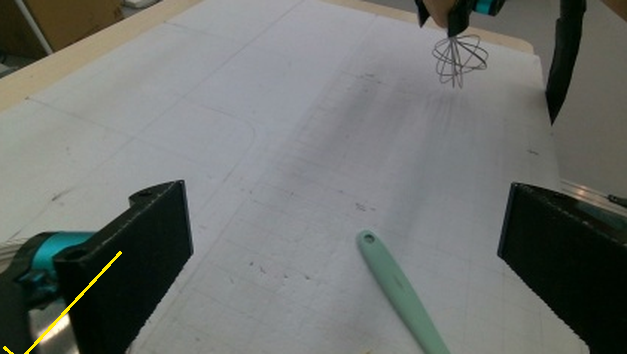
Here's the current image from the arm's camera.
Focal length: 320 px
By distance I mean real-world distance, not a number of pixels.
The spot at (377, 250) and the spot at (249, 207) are 102 millimeters apart.
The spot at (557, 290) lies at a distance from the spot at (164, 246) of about 87 millimeters.
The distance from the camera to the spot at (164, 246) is 81 millimeters.
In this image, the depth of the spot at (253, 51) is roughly 411 millimeters.
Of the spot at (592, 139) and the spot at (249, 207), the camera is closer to the spot at (249, 207).
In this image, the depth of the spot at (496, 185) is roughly 291 millimeters.
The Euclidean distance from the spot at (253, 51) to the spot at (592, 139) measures 1587 millimeters.
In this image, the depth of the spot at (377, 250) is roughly 231 millimeters.
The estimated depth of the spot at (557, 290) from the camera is 62 millimeters.
